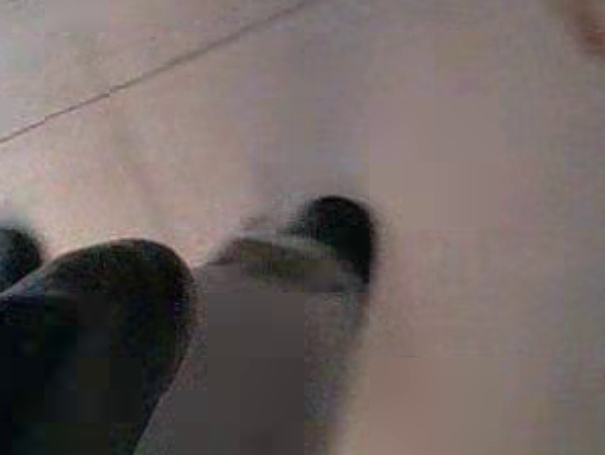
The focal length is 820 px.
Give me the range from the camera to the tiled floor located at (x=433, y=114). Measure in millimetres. Depth: 624mm.
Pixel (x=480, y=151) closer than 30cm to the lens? no
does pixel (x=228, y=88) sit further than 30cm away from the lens yes
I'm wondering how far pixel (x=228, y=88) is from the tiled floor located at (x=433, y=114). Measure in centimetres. Around 16.2cm, point to point.
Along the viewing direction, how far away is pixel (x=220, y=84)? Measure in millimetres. Close to 641mm.
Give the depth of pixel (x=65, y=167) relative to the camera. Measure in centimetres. Around 65.8cm.
